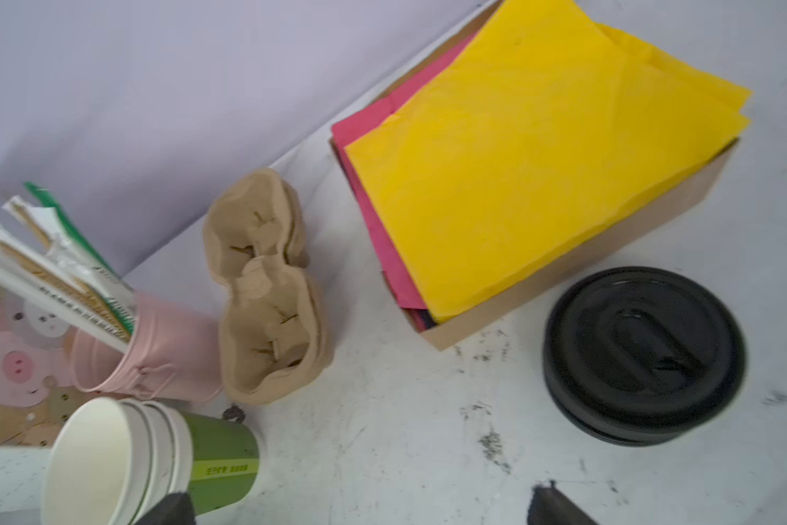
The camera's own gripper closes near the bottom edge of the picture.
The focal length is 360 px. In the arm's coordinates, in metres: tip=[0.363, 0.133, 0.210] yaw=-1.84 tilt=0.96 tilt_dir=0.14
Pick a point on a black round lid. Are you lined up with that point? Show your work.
Black round lid: at (646, 354)
Going straight down, the gripper lands at: (490, 475)
Error right in the picture ≈ 0.097 m
Error up in the picture ≈ 0.058 m
Picture right, in the arm's axes = (cos(yaw), sin(yaw)) = (cos(-1.84), sin(-1.84)) = (-0.266, -0.964)
Picture up, in the arm's axes = (-sin(yaw), cos(yaw)) = (0.964, -0.266)
Move = error right × picture right + error up × picture up = 0.097 × (-0.266, -0.964) + 0.058 × (0.964, -0.266) = (0.030, -0.109) m
New position = tip + move = (0.363, 0.133) + (0.030, -0.109) = (0.393, 0.024) m
Length of the move = √(0.030² + (-0.109)²) = 0.113 m
Lined up (within 0.02 m)? 0.113 ≥ 0.02, so no
